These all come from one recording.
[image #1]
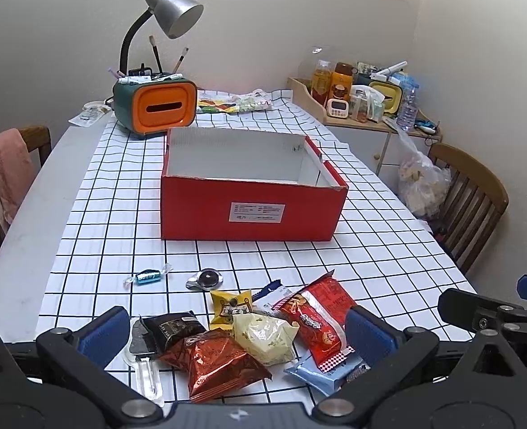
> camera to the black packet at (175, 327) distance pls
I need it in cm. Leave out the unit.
33.4
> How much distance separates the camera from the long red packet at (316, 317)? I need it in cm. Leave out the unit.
36.2
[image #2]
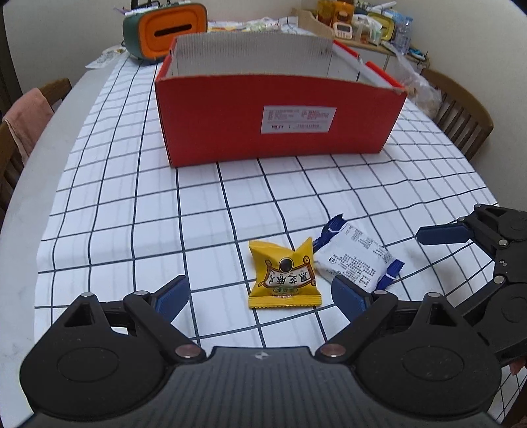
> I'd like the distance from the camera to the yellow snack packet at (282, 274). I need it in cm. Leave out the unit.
18.0
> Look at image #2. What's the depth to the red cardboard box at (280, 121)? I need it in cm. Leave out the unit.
24.3
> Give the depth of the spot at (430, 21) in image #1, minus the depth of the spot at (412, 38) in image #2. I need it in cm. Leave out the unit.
39.5
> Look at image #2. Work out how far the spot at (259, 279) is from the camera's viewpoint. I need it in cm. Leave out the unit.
19.3
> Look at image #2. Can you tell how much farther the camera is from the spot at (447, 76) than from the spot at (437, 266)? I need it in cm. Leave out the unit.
52.1
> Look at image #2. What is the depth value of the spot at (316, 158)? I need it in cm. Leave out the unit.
29.8
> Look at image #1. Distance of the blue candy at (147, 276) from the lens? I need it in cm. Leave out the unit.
42.2
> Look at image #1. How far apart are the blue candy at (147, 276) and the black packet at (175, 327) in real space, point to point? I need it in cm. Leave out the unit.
11.3
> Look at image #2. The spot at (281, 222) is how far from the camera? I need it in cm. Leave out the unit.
23.6
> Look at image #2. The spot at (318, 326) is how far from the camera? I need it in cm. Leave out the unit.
18.0
